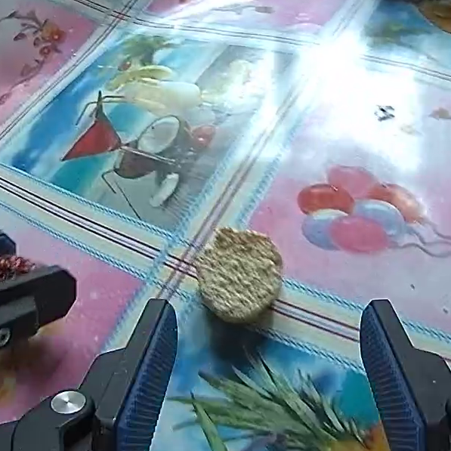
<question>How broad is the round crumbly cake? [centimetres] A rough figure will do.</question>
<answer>about 3 centimetres</answer>
